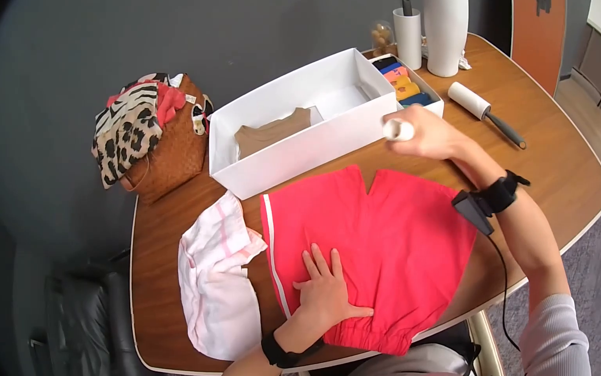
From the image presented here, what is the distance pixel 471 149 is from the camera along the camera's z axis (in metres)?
0.220

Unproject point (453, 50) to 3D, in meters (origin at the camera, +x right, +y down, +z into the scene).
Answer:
(0.358, -0.340, 0.426)

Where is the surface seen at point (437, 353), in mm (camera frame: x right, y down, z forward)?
(237, 301, 306)

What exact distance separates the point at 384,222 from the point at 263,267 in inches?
9.21

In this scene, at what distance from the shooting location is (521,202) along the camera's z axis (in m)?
0.186

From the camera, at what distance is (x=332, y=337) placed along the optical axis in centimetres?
31.8

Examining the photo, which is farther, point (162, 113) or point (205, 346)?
point (162, 113)

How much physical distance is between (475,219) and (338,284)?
0.700 feet

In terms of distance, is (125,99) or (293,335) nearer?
(293,335)

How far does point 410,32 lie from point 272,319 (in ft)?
2.236

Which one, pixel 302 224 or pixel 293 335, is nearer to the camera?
pixel 293 335

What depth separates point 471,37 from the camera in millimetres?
549

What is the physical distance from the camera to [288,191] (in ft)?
1.562

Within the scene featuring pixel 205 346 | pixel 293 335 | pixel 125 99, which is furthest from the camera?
pixel 125 99

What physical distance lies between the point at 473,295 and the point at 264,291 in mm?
359

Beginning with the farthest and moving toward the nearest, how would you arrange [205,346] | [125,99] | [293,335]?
[125,99] → [205,346] → [293,335]

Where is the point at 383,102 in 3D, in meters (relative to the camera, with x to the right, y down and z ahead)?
(0.143, -0.152, 0.389)

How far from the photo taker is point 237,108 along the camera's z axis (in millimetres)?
559

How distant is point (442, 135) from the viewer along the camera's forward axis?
231 mm

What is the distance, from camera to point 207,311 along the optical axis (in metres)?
0.381

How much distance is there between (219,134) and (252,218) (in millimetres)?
210

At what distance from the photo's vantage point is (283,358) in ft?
0.860

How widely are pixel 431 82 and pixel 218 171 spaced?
20.93 inches
